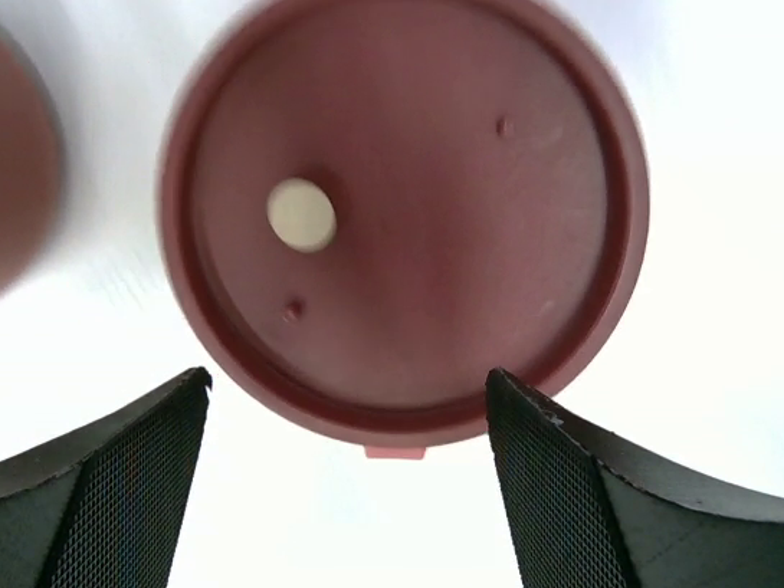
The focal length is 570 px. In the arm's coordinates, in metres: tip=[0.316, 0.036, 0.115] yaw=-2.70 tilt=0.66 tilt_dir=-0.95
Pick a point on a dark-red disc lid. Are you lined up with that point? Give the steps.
Dark-red disc lid: pixel (463, 134)
Spot straight below the gripper: (360, 332)
Gap right in the image ≈ 0.031 m
Gap up in the image ≈ 0.064 m
Image right, in the arm's axes = (cos(yaw), sin(yaw)) = (cos(-2.70), sin(-2.70)) = (-0.904, -0.427)
Image up, in the arm's axes = (-sin(yaw), cos(yaw)) = (0.427, -0.904)
Move = gap right × image right + gap up × image up = 0.031 × (-0.904, -0.427) + 0.064 × (0.427, -0.904) = (-0.001, -0.071) m
New position = tip + move = (0.316, 0.036) + (-0.001, -0.071) = (0.315, -0.035) m
Distance to move = √((-0.001)² + (-0.071)²) = 0.071 m
Lined up (within 0.02 m)? 0.071 ≥ 0.02, so no
